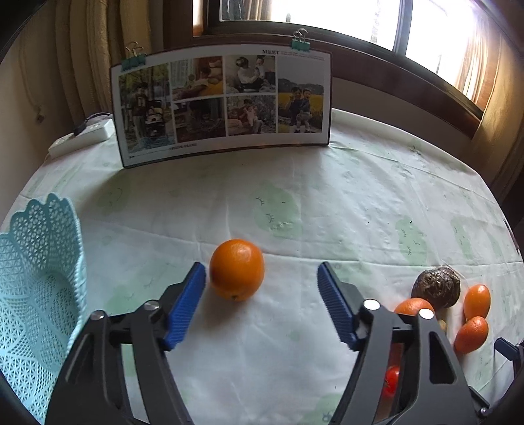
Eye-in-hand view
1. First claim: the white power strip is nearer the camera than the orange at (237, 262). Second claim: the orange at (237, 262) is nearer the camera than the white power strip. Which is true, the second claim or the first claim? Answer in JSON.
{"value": "the second claim"}
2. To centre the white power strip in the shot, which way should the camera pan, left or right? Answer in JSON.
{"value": "left"}
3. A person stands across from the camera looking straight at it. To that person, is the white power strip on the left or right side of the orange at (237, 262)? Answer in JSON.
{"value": "right"}
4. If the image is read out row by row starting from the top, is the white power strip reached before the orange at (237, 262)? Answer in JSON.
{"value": "yes"}
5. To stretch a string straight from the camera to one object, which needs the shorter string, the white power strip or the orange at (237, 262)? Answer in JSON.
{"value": "the orange"}
